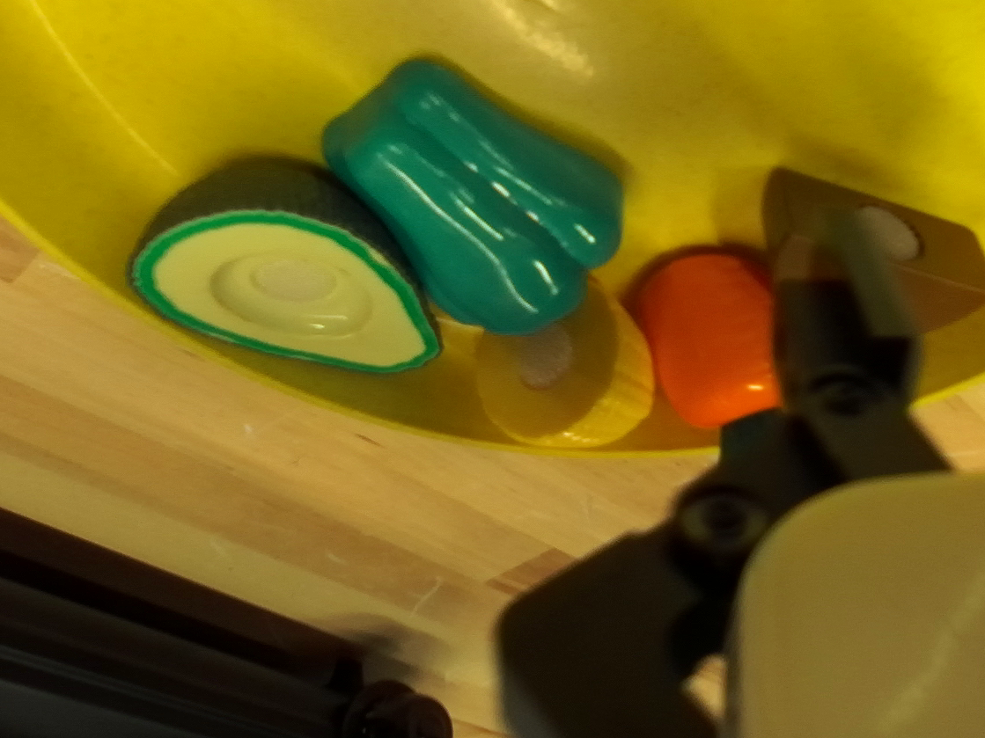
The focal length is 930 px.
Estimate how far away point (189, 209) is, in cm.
16.8
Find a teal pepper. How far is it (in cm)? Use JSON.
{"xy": [496, 201], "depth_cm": 17.7}
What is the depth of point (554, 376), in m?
0.207
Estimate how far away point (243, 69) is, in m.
0.175
